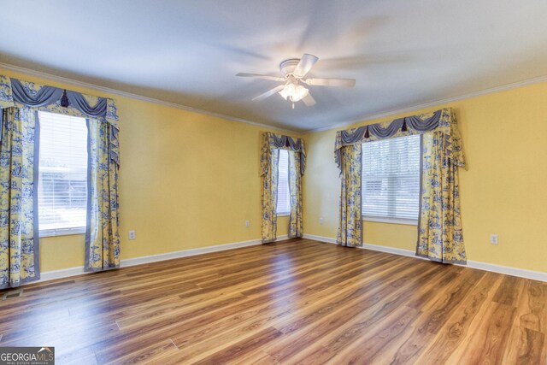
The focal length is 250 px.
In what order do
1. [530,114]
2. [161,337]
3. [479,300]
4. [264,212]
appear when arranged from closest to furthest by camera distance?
[161,337], [479,300], [530,114], [264,212]

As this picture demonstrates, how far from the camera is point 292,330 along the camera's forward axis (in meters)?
1.94

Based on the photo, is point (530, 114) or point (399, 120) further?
point (399, 120)

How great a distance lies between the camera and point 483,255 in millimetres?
3406

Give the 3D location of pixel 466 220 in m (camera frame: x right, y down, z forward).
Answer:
(2.75, 0.54, 3.55)

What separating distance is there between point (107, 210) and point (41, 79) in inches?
67.1

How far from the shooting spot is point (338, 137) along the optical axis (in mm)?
4941

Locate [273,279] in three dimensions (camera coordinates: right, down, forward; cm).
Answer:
(1, 119, 303)

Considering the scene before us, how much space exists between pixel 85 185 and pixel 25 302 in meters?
1.39

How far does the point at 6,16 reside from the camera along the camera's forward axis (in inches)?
76.2

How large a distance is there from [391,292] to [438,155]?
2257 mm

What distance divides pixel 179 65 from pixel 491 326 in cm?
377

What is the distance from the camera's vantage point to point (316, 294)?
8.54ft

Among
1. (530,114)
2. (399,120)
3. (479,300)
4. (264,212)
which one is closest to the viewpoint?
(479,300)

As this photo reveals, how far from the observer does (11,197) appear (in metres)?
2.70

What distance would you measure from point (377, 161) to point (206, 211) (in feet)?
10.5

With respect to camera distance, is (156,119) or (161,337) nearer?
(161,337)

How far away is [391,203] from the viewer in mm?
4367

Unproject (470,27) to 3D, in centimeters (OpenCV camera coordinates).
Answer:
(163, -128, 205)

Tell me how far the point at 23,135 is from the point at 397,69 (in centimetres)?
425

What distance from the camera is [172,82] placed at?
10.3 ft

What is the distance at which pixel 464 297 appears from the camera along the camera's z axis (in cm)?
254

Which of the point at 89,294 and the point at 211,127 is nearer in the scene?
the point at 89,294
